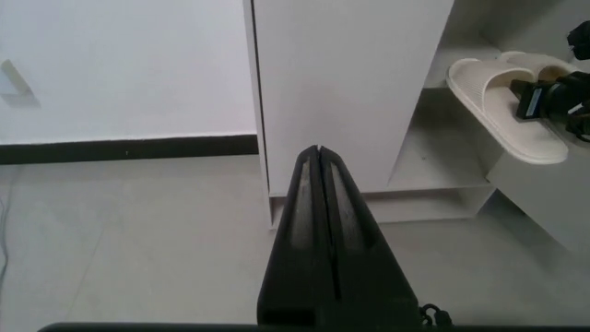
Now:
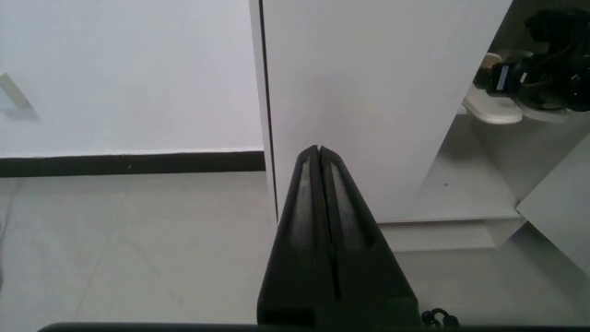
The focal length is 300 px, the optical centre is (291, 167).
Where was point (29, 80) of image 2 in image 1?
[31, 67]
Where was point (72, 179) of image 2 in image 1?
[71, 165]
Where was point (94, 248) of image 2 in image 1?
[96, 227]
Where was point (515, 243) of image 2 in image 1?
[487, 212]
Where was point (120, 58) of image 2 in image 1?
[120, 45]
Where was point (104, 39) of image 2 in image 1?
[105, 26]
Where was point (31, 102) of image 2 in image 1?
[33, 89]
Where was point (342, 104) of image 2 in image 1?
[326, 74]
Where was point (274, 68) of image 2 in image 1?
[267, 41]
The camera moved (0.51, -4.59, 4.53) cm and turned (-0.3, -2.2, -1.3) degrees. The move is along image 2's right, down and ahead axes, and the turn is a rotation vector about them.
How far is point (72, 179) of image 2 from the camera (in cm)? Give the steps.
In image 1: (71, 165)
Lens distortion: small
With the camera's turn undone = (71, 165) rotated by (0.3, 2.2, 1.3) degrees = (88, 159)
Parallax in y = 159 - 179 = -20 px
Pixels from centre = 159 - 167 = -8 px
Depth = (focal length × move down - pixels from centre × move ahead) / parallax = (300 × (-4.59) - (-8) × 4.53) / (-20) = (-1377 - (-36.24)) / (-20) = -1340.76 / (-20) = 67.0 cm
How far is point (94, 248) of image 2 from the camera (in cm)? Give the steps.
In image 1: (96, 227)
Lens distortion: small
With the camera's turn undone = (96, 227) rotated by (0.3, 2.2, 1.3) degrees = (111, 220)
Parallax in y = 220 - 248 = -28 px
Pixels from centre = 220 - 167 = 53 px
Depth = (focal length × move down - pixels from centre × move ahead) / parallax = (300 × (-4.59) - 53 × 4.53) / (-28) = (-1377 - 240.09) / (-28) = -1617.09 / (-28) = 57.8 cm
